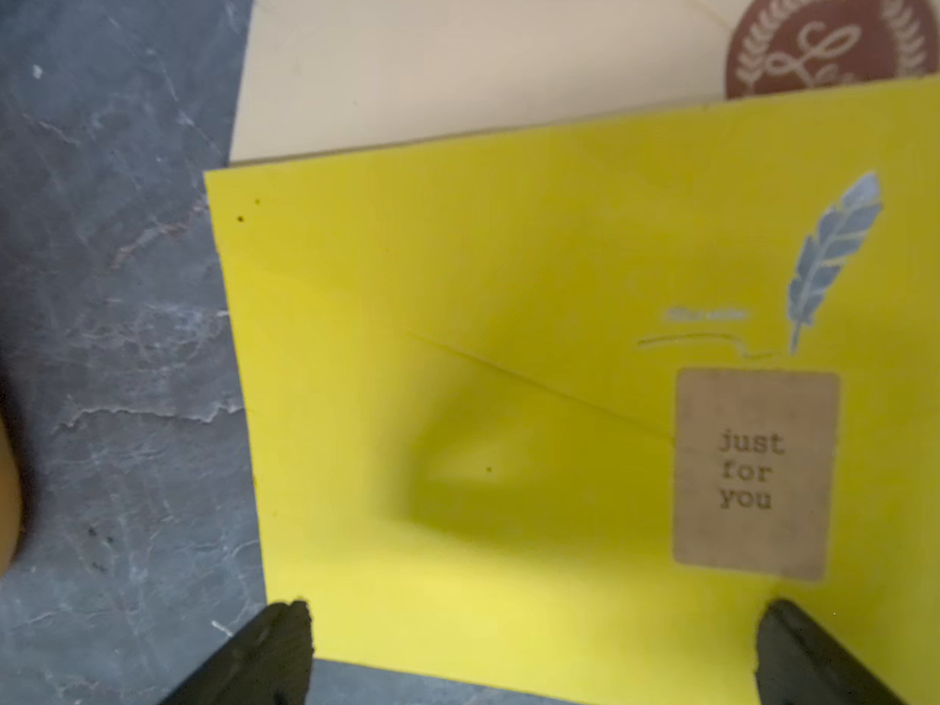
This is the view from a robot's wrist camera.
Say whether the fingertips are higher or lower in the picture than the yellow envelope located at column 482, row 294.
lower
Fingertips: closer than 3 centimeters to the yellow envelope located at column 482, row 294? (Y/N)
N
